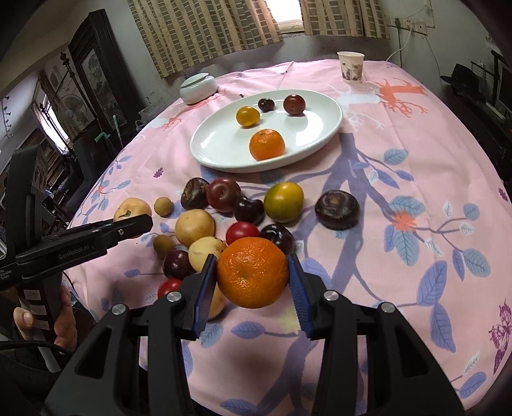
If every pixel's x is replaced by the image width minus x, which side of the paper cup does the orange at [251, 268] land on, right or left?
Right
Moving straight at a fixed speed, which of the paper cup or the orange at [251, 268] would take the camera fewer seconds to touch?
The orange
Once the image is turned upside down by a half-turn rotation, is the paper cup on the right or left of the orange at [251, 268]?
Left
